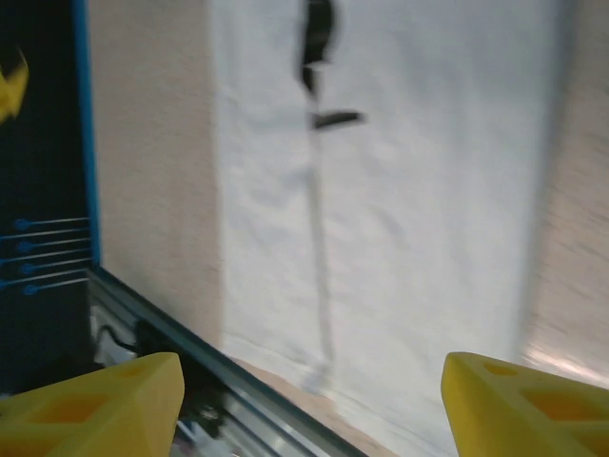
Question: Estimate the extra distance from the camera to the spot at (352, 410) compared with the spot at (548, 76). I need it in centimeters.
Answer: 10.7

Question: Estimate the real-world distance between the spot at (352, 410) and the spot at (45, 270). I need it in centimeters.
Answer: 58.5

Question: Estimate the real-world distance between the spot at (36, 232) and the spot at (548, 76). I need it in centimeters.
Answer: 69.9

Question: What's the range from the camera to the spot at (36, 232), in centimeters?
Answer: 59.7

Question: What's the extra depth of the spot at (306, 130) beyond the spot at (450, 323), in centimeters?
Answer: 5.5

Question: I want to know how far the spot at (45, 270) is from the camera. I need it in centimeters.
Answer: 61.6

Question: Estimate the camera's range to the spot at (418, 174). I need it in centimeters.
Answer: 21.5

